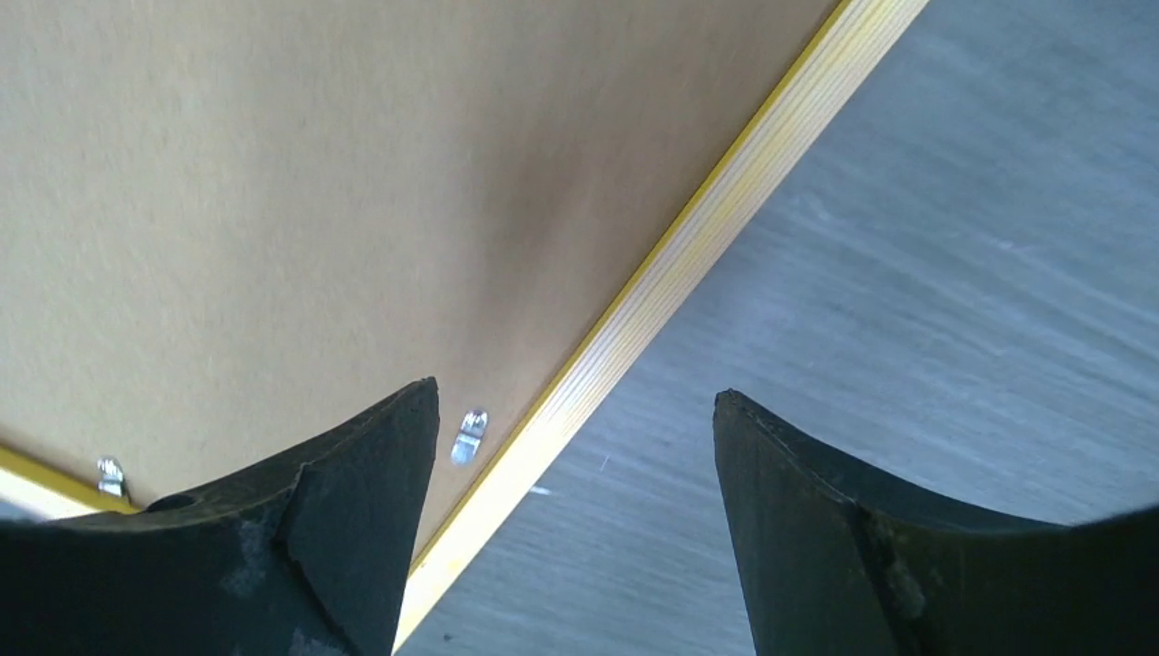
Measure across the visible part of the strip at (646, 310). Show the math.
True span ≈ 1.8 cm
Opposite edges: (622, 290), (663, 324)
Span in the image = √((663 - 622)² + (324 - 290)²) = 53 px
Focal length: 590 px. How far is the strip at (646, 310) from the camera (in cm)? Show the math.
Depth = focal length · true span / span in the image = 590 · 1.8 / 53 = 20.0 cm
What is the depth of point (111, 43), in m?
0.16
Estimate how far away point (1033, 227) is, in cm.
17.6
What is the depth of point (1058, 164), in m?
0.17
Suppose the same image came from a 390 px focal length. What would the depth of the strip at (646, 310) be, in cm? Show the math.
Depth = focal length · true span / span in the image = 390 · 1.8 / 53 = 13.2 cm
